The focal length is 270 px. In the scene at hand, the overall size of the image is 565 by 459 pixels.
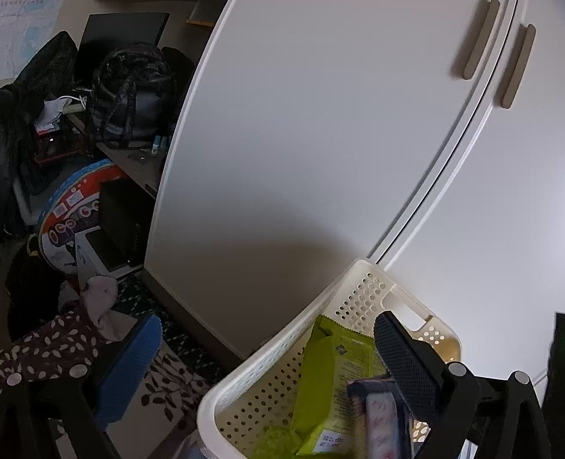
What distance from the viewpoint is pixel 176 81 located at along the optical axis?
69.5 cm

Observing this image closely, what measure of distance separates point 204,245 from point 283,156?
250 millimetres

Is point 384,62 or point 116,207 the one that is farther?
point 116,207

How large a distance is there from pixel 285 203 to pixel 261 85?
0.195 metres

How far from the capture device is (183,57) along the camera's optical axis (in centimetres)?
71.8

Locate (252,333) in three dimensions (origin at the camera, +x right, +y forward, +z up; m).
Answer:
(-0.062, 0.532, -0.222)

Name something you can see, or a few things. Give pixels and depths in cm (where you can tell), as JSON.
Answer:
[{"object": "green snack packet", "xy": [328, 393]}, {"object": "cream perforated basket", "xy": [264, 371]}, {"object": "dark bag", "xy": [130, 91], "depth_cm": 58.3}, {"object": "white wardrobe", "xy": [333, 139], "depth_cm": 35.4}, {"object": "dark blue packet", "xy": [380, 432]}]

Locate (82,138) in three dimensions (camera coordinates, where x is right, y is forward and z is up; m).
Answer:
(-0.697, 0.698, 0.335)

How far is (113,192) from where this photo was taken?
25.68 inches

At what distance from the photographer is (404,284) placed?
36.2 centimetres

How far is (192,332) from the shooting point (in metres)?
0.631

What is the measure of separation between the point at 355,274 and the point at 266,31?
1.296ft

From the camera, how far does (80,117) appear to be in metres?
0.727

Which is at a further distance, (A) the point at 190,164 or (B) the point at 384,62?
(A) the point at 190,164

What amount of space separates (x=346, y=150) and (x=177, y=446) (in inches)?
25.79

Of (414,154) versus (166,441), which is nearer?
(414,154)

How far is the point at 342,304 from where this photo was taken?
356 mm

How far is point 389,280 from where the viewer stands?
0.317 meters
